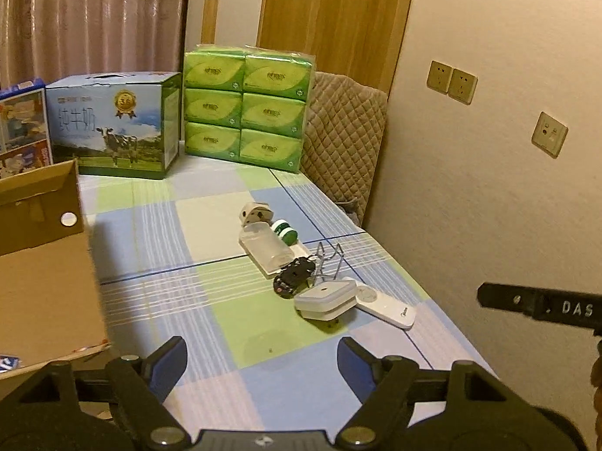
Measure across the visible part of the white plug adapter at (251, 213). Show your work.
Real span ≈ 5.1 cm
Edge pixels: (240, 215), (272, 211)
Apparent span = √((272 - 240)² + (215 - 211)²) = 32 px
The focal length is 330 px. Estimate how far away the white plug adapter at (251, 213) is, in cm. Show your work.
Distance = focal length · real span / apparent span = 330 · 5.1 / 32 = 52.6 cm
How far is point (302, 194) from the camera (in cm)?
63.9
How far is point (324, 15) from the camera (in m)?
0.678
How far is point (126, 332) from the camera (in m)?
0.353
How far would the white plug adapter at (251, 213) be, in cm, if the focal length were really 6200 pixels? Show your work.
Distance = focal length · real span / apparent span = 6200 · 5.1 / 32 = 988.1 cm
